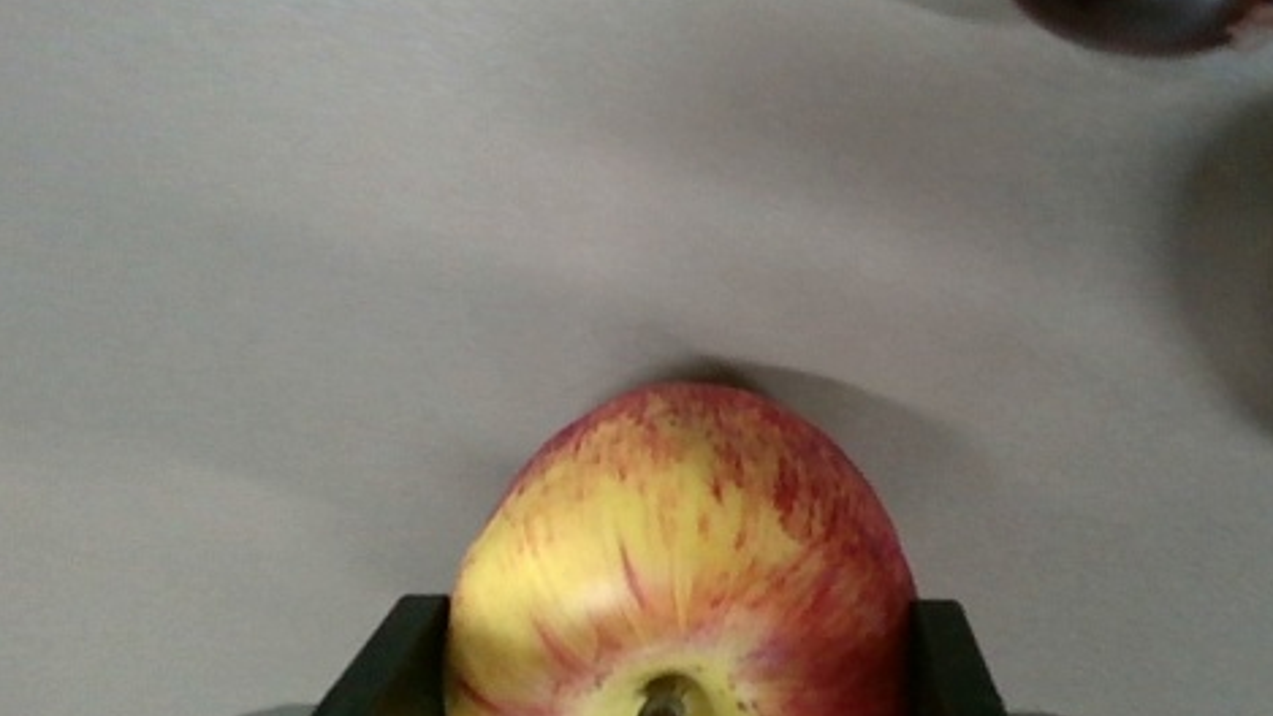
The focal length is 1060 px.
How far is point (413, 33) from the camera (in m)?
0.187
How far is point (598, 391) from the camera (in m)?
0.202
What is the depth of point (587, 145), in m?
0.190
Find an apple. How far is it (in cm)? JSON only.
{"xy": [677, 714], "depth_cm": 14.3}
